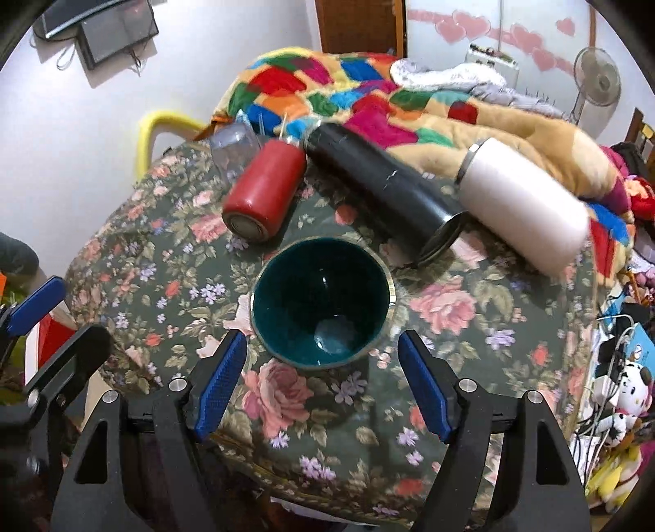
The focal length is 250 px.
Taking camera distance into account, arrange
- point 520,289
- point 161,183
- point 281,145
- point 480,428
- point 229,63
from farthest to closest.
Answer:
point 229,63 → point 161,183 → point 281,145 → point 520,289 → point 480,428

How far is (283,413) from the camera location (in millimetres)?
175

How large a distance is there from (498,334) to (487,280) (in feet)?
0.173

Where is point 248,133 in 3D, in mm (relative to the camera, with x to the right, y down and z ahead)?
(-85, -165, 264)

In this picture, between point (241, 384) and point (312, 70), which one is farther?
point (312, 70)

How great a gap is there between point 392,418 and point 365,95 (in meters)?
0.753

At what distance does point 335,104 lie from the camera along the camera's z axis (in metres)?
0.631

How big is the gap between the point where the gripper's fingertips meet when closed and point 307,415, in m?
0.087

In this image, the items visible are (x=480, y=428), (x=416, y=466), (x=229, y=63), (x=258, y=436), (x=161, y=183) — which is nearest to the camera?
(x=480, y=428)

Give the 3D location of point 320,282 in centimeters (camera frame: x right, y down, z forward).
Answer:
(0.1, 0.8, 16.9)

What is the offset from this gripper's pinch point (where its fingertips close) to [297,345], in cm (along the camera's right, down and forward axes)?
(-1.5, 1.1, 2.8)

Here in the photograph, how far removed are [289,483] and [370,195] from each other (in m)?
0.367

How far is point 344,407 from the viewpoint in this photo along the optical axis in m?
0.171

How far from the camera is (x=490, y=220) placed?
7.84 inches

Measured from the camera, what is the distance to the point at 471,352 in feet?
0.567

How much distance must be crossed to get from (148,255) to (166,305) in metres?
0.098

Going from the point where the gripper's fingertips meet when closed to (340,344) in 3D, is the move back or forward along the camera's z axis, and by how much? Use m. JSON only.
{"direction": "forward", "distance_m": 0.059}

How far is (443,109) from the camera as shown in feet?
1.700

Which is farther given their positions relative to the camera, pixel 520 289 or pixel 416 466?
pixel 520 289

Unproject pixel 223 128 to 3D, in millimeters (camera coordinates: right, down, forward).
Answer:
(-122, -181, 269)

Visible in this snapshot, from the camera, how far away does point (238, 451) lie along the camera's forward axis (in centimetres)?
16.9

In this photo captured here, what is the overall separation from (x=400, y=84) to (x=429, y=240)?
831 millimetres

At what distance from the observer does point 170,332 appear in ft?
0.738

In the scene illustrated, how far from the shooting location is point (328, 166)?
25.4 cm

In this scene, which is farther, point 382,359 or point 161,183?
point 161,183

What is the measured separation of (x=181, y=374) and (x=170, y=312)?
72mm

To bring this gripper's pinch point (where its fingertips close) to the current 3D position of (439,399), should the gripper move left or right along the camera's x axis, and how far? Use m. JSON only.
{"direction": "right", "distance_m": 0.037}
